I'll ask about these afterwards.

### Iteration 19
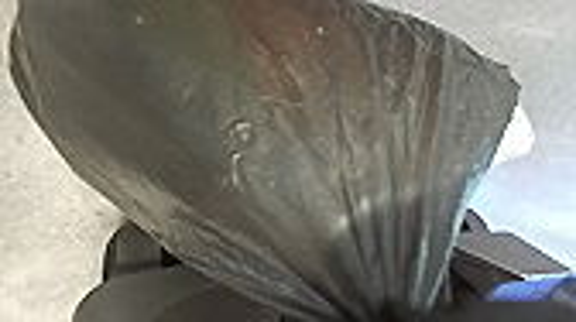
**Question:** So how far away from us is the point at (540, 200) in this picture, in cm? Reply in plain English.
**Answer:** Maybe 92.5cm.


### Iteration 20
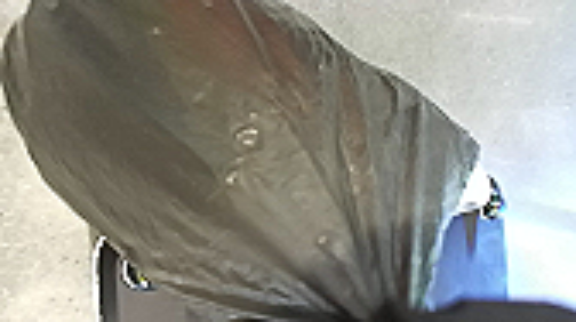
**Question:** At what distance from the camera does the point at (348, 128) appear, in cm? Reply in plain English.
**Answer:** Around 14.4cm.

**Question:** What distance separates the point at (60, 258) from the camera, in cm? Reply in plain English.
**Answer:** It's 56.3cm away.

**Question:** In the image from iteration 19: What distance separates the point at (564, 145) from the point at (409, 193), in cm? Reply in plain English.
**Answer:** approx 110.7cm

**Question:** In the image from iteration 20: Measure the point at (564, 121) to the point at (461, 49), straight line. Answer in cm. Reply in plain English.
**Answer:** About 64.4cm.


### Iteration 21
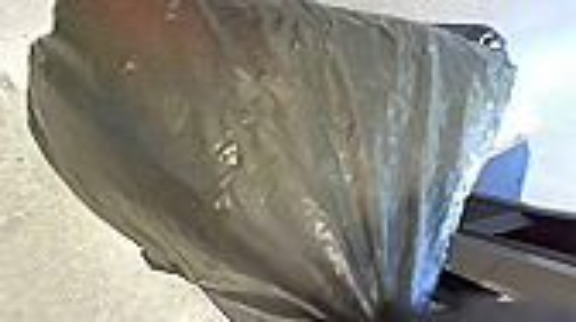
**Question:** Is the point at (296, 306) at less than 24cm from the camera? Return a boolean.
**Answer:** true

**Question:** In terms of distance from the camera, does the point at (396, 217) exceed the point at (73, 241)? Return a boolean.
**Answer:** false

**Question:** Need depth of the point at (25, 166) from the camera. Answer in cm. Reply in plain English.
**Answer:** 61.4cm, roughly.

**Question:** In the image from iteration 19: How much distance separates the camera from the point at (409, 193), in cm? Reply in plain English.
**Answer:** I'd estimate 13.2cm.

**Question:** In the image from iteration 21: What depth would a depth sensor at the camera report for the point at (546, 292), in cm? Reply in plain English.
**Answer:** It's roughly 22.6cm from the lens.

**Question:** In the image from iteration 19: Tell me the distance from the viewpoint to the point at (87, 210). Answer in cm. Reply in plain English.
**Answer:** Depth: 44.4cm.

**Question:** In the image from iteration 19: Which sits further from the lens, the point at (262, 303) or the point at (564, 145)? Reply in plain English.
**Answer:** The point at (564, 145) is deeper.

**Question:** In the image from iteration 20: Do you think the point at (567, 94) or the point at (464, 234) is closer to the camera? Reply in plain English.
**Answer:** The point at (464, 234).

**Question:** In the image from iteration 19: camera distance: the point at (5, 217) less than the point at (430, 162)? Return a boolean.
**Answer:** false

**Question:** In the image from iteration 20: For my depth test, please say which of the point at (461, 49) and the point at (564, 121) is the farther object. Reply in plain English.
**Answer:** I think the point at (564, 121).

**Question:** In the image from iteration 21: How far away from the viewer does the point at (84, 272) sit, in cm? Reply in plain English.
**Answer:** 66.2cm.

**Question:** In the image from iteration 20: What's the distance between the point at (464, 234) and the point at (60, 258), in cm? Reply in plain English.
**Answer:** I'd say 71.6cm.

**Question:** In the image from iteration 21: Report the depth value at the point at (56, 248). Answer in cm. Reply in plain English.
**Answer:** 64.1cm from the camera.

